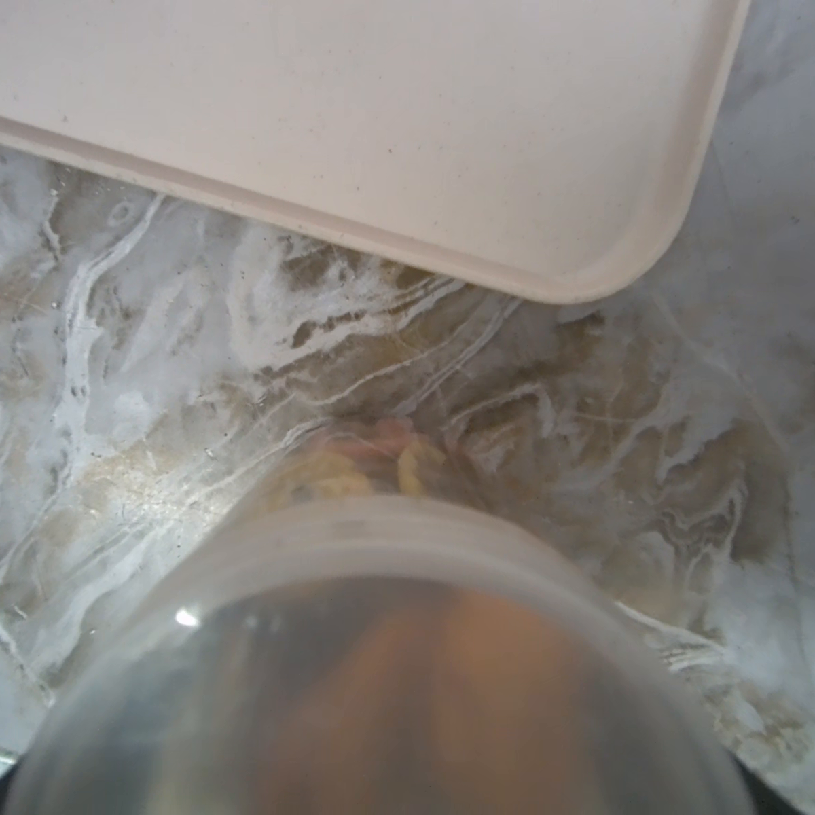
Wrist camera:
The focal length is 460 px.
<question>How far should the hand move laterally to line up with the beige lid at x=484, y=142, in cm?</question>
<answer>Right: 3.0 cm.</answer>
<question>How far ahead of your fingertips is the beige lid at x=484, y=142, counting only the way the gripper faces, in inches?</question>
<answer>3.6 in.</answer>
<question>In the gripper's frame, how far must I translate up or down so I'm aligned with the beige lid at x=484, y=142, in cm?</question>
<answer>Up: 9.2 cm.</answer>
